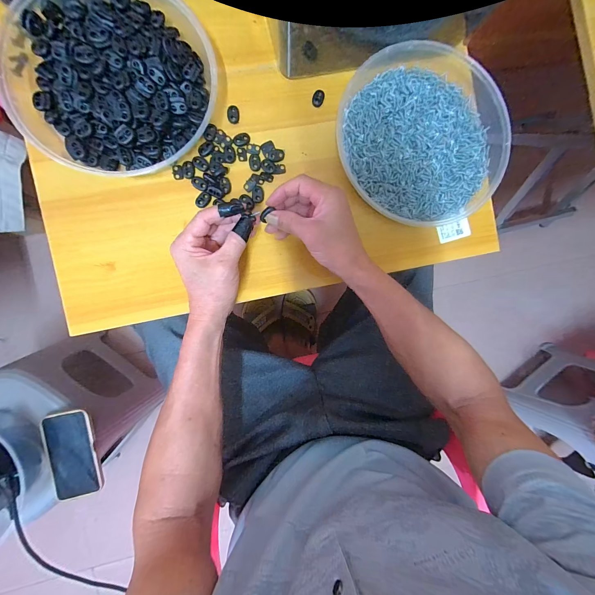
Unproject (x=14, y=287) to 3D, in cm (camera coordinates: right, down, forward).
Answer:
(-82.4, -2.9, 80.2)

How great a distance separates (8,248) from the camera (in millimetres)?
779

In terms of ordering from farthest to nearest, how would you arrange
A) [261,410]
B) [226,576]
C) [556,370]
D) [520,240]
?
1. [520,240]
2. [556,370]
3. [261,410]
4. [226,576]

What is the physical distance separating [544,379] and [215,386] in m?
1.052

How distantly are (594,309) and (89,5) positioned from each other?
151.1 centimetres

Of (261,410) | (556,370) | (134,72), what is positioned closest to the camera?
(134,72)

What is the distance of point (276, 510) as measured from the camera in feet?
1.004

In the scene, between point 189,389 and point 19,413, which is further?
point 19,413

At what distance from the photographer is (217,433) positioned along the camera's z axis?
0.334 meters

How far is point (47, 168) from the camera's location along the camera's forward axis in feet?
1.098

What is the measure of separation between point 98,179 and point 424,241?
434 millimetres

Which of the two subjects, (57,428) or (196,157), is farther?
(57,428)

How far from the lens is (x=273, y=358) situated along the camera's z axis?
48.0cm

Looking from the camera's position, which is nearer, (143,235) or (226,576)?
(226,576)

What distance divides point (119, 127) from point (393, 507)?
50.4 centimetres

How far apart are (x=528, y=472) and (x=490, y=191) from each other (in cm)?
32.5

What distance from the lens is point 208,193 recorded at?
1.176 ft

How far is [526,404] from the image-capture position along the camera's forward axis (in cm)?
85.3

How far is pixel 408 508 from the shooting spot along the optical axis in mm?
264

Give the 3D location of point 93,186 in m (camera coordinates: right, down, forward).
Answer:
(-0.248, -0.136, 0.337)

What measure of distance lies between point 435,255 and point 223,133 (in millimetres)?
338

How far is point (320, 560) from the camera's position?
24.1cm

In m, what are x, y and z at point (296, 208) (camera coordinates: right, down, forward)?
(-0.002, -0.110, 0.340)
